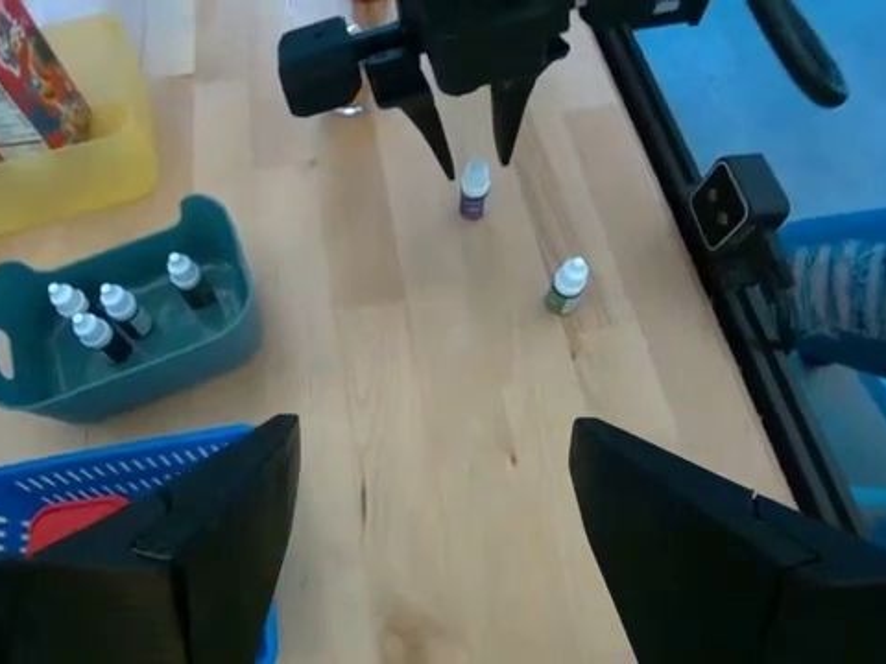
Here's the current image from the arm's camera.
### Is moving left what the grey-blue tray seen at column 24, row 342 must do to come in line with the stationary gripper? (yes/no)
No.

### From the camera's view, is the yellow tray seen at column 124, row 137 positioned to the right of the gripper? (yes/no)
No.

### Which way does the grey-blue tray seen at column 24, row 342 have to go in the picture to reach the yellow tray seen at column 124, row 137? Up or down?
Up.

### Quick check: if the gripper pushes 10 centimeters straight ahead, do the fingertips go beyond the grey-blue tray seen at column 24, row 342? (yes/no)
No.

